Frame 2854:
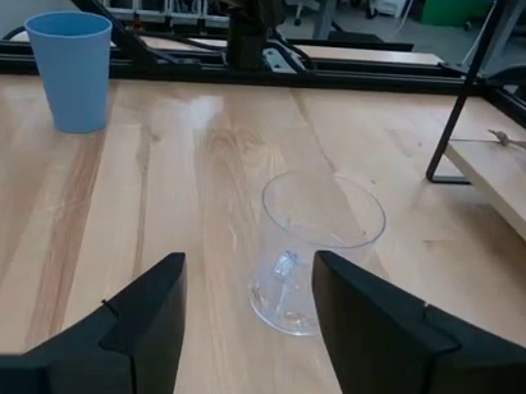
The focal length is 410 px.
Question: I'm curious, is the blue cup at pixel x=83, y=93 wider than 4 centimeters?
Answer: yes

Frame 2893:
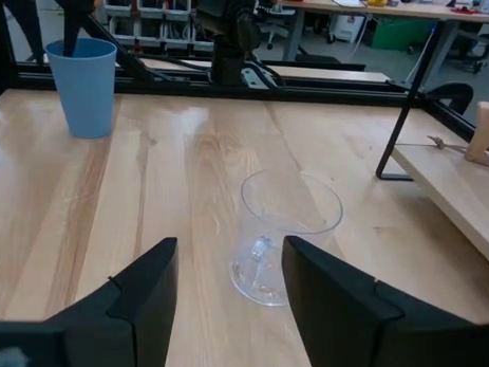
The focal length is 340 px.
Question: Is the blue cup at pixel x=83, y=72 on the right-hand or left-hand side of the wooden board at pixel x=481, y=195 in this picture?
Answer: left

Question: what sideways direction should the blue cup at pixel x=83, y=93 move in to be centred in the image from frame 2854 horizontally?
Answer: right

